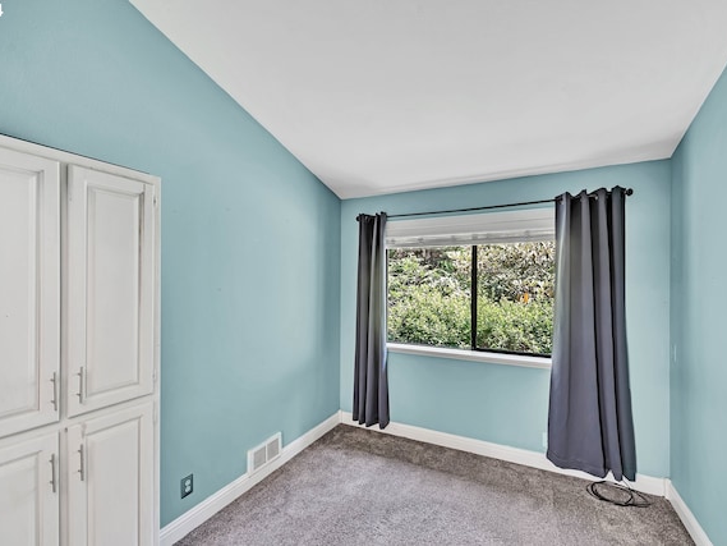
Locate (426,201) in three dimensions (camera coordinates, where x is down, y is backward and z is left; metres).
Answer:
(-0.64, -3.17, -0.56)

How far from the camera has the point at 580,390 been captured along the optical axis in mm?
2439

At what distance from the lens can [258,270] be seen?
251 cm

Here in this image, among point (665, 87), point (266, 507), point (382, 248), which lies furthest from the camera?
point (382, 248)

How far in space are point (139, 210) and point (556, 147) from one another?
2.45m

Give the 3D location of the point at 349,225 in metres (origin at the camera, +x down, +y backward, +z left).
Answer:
(-0.47, -3.51, 0.14)

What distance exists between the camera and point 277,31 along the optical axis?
1690mm

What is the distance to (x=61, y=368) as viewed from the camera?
122cm

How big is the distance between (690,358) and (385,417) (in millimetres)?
2138

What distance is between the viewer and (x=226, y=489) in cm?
219

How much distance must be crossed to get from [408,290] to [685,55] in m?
2.38

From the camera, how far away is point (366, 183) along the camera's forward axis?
316 cm

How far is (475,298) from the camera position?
10.1 ft

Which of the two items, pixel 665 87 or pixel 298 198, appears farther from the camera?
pixel 298 198

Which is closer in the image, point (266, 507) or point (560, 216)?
point (266, 507)

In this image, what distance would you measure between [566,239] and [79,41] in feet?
9.70

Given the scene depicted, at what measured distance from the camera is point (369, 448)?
300 centimetres

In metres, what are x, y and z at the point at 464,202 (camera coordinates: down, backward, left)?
(-0.59, -3.01, -0.85)

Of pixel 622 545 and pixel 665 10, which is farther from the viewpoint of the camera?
pixel 622 545

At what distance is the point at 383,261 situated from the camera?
127 inches

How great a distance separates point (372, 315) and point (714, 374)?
2.17m

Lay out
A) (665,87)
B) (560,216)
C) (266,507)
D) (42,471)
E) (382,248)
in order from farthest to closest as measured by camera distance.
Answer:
(382,248) > (560,216) > (266,507) > (665,87) > (42,471)

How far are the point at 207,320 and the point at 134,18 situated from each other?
5.24ft
